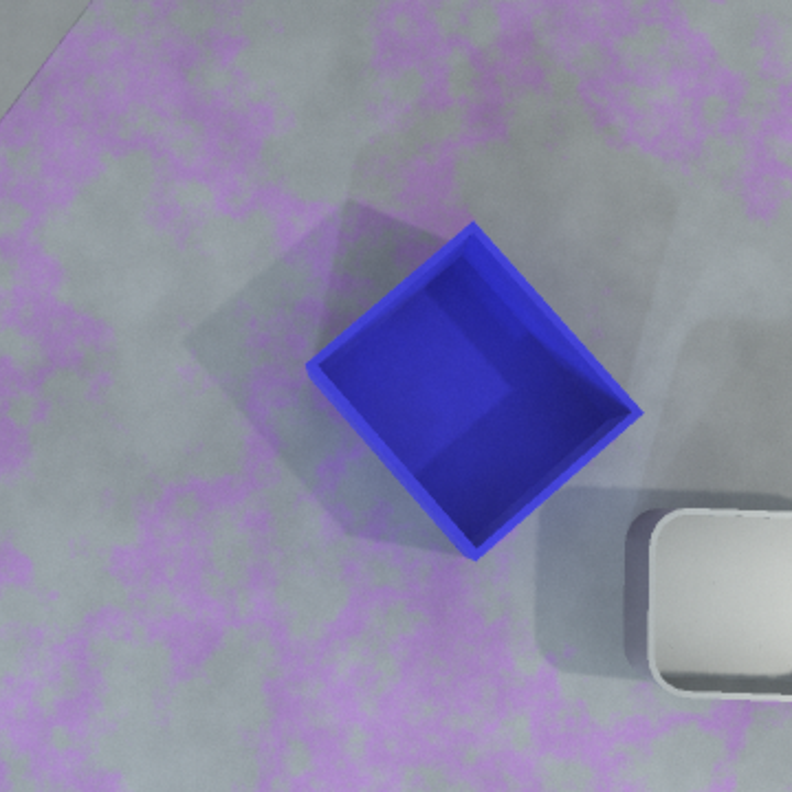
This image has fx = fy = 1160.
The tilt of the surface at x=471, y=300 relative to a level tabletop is 0°.
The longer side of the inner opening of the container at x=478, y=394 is 3.8 inches.
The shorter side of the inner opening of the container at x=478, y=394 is 3.3 inches.
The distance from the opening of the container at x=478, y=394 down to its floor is 1.7 inches.
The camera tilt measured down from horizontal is 84°.
